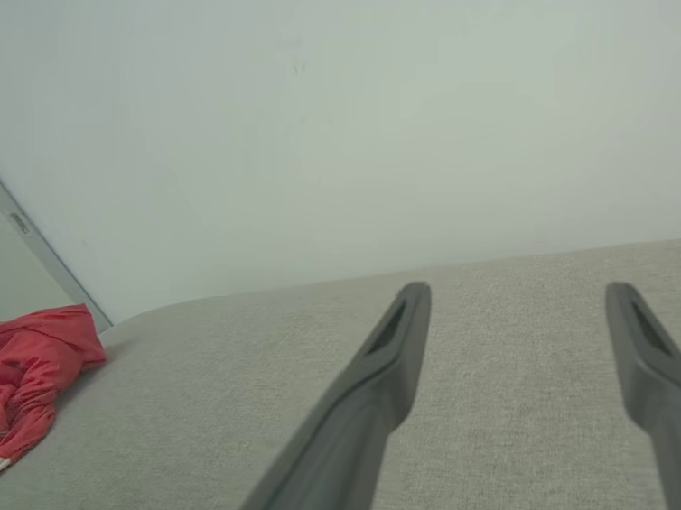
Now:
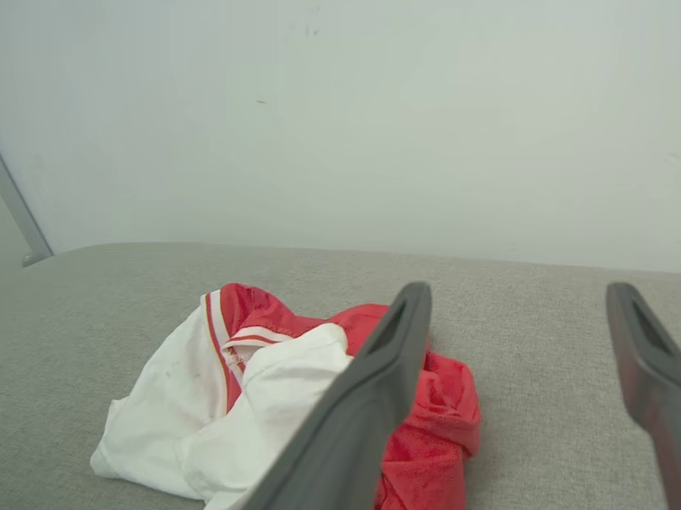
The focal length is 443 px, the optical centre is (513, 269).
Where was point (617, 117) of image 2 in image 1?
[622, 80]
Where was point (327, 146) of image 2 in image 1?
[337, 174]
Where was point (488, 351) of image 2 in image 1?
[522, 355]
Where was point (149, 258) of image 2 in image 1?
[189, 316]
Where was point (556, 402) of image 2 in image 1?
[602, 399]
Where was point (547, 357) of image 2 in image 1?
[586, 351]
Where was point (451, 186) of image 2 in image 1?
[465, 189]
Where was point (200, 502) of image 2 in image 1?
out of view
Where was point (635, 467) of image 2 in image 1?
out of view
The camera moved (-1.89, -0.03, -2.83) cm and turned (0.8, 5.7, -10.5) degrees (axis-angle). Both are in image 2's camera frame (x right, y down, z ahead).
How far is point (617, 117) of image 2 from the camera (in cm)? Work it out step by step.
Match in image 1: (622, 80)
Lens distortion: small
With the camera's turn undone = (622, 80) rotated by (-0.8, -5.7, 10.5) degrees = (607, 110)
Disparity in x = 607 - 617 = -10 px
Pixels from centre = 607 - 513 = 94 px
Depth = (focal length * move right - pixels from centre * move ahead) / disparity = (443 * (-1.89) - 94 * (-2.83)) / (-10) = (-837.27 - (-266.02)) / (-10) = -571.25 / (-10) = 57.1 cm
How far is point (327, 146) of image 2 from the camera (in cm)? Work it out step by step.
Match in image 1: (337, 174)
Lens distortion: small
With the camera's turn undone = (337, 174) rotated by (-0.8, -5.7, 10.5) degrees = (306, 141)
Disparity in x = 306 - 327 = -21 px
Pixels from centre = 306 - 513 = -207 px
Depth = (focal length * move right - pixels from centre * move ahead) / disparity = (443 * (-1.89) - (-207) * (-2.83)) / (-21) = (-837.27 - 585.81) / (-21) = -1423.08 / (-21) = 67.8 cm
